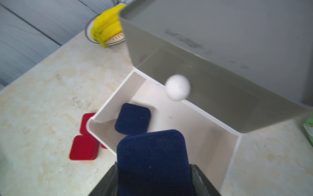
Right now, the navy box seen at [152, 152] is 0.5 inches from the gripper tips.
